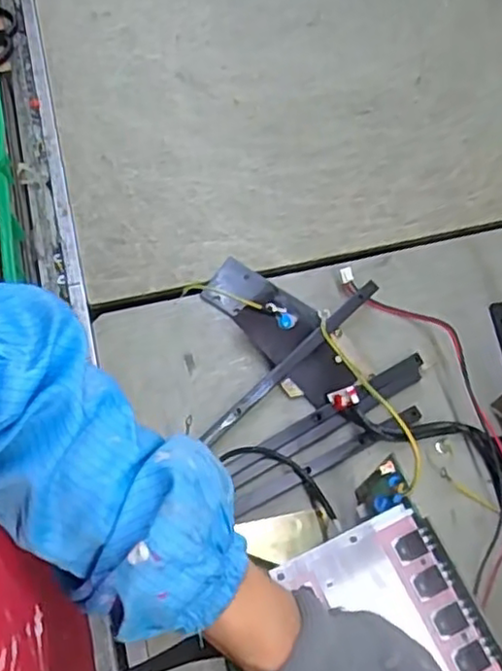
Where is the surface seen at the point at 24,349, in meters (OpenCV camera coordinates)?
(-0.106, 0.006, 0.305)

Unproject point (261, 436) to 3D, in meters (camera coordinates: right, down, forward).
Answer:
(0.009, 0.087, 0.577)

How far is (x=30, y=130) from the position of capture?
0.692 m

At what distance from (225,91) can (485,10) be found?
36.9 centimetres

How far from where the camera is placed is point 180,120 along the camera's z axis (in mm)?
711

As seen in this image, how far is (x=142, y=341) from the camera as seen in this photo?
2.008 ft

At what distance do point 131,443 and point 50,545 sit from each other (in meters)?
0.059

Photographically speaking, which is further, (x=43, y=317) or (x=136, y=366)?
(x=136, y=366)

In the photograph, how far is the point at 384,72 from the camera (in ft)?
2.470

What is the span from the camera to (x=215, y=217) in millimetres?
660

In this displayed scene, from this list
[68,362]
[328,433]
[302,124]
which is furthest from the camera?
[302,124]

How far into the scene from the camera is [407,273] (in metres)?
0.655

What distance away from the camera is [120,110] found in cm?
70.4

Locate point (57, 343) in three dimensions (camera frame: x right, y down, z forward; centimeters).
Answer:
(-9.2, 0.4, 31.0)

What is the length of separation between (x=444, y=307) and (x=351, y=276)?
0.324 feet

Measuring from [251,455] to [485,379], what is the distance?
0.803ft

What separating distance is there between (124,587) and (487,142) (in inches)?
24.75

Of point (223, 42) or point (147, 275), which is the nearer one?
point (147, 275)

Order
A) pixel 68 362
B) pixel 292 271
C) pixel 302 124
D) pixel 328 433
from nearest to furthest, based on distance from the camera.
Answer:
pixel 68 362 → pixel 328 433 → pixel 292 271 → pixel 302 124

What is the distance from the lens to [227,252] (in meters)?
0.644

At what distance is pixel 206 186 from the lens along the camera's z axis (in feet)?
2.218

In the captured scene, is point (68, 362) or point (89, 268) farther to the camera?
point (89, 268)

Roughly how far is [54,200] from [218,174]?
0.172 meters
